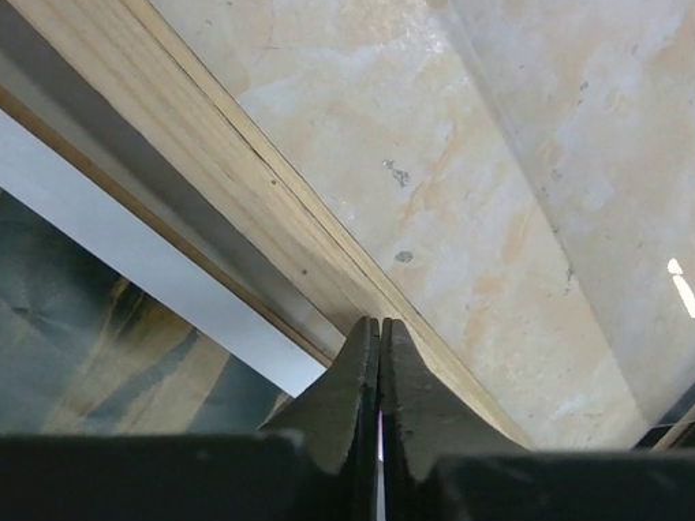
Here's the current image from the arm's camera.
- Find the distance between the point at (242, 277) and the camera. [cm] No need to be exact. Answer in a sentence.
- The z-distance from the camera to the point at (242, 277) is 16 centimetres.
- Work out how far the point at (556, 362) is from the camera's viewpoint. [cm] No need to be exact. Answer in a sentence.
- The point at (556, 362) lies at roughly 22 centimetres from the camera.
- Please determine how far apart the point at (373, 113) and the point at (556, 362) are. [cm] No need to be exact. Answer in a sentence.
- Between the point at (373, 113) and the point at (556, 362), the distance is 12 centimetres.
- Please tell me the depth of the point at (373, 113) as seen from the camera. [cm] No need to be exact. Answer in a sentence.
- Seen from the camera, the point at (373, 113) lies at a depth of 16 centimetres.
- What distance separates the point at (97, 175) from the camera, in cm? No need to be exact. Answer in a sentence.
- The photo places the point at (97, 175) at a depth of 13 centimetres.
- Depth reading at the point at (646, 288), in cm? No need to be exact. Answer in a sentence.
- From where the picture was taken, the point at (646, 288) is about 22 centimetres away.
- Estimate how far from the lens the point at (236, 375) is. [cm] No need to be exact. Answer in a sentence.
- Along the camera's viewing axis, the point at (236, 375) is 16 centimetres out.
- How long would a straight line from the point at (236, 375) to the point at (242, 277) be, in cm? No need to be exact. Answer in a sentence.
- The point at (236, 375) and the point at (242, 277) are 3 centimetres apart.
